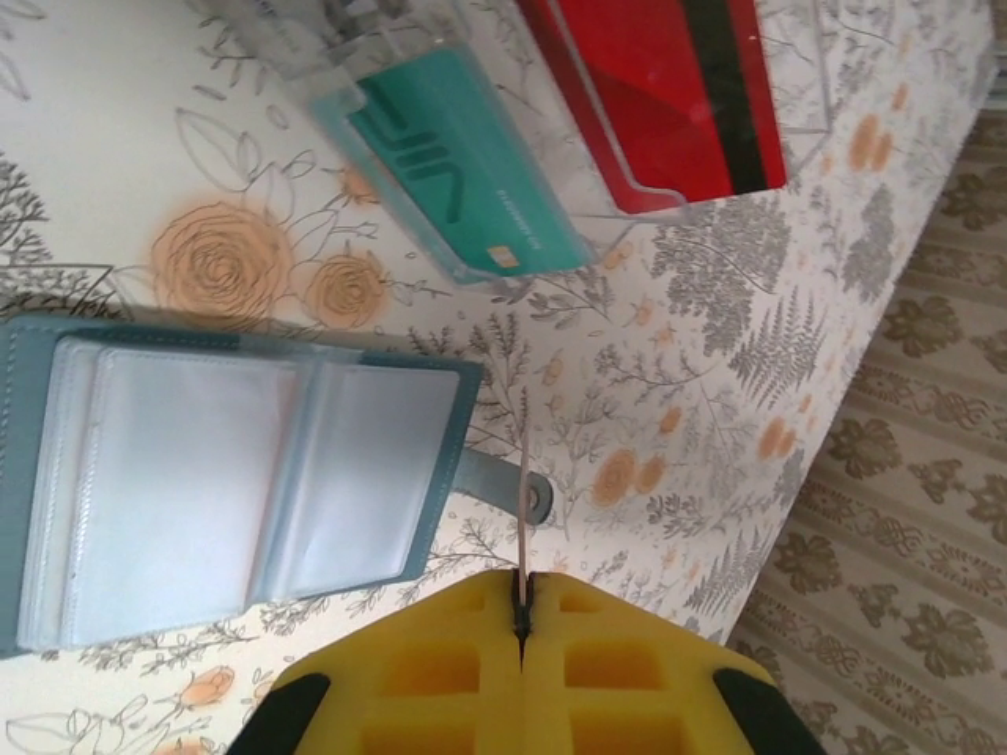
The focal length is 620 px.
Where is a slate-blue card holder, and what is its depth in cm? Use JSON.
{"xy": [236, 472], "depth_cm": 19.5}
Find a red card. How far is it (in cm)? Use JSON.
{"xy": [661, 87], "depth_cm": 16.7}
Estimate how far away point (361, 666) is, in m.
0.06
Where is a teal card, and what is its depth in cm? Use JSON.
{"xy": [457, 173], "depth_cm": 18.7}
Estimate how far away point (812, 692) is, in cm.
63.4
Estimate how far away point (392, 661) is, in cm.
6.9
